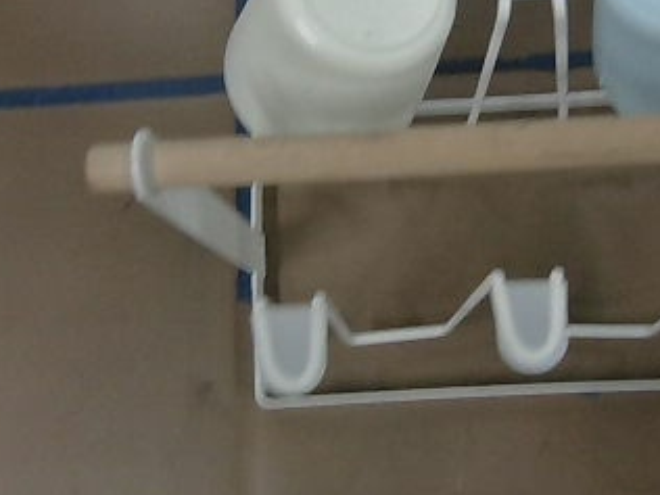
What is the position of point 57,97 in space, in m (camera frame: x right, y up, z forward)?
(-0.126, 0.070, 0.460)

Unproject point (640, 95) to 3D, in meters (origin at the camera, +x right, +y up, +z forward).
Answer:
(0.115, 0.056, 0.350)

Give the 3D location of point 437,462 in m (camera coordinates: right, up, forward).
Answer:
(0.047, -0.094, 0.431)

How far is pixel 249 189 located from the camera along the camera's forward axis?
0.44 metres

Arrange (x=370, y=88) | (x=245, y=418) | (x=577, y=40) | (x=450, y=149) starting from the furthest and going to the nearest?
(x=245, y=418)
(x=577, y=40)
(x=370, y=88)
(x=450, y=149)

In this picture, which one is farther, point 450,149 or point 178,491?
point 178,491

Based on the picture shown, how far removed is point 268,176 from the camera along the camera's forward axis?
10.88 inches

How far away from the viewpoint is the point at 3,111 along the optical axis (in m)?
0.46

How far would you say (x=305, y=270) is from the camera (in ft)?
1.44

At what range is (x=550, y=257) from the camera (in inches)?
16.60

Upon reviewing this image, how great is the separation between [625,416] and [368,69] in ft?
0.67

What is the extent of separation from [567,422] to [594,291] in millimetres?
58

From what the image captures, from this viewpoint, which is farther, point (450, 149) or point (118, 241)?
point (118, 241)

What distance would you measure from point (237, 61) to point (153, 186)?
0.08 m

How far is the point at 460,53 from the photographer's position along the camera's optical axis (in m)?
0.43

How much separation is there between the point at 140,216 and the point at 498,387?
178mm

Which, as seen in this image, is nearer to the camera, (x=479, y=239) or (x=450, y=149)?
(x=450, y=149)

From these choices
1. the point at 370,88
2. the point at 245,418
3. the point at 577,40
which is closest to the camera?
the point at 370,88

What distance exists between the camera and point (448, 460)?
0.43 metres

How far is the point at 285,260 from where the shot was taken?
0.44 metres

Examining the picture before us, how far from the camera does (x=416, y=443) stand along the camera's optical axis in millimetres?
432

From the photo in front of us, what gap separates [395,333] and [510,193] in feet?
0.26

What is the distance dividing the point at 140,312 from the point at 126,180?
6.83 inches
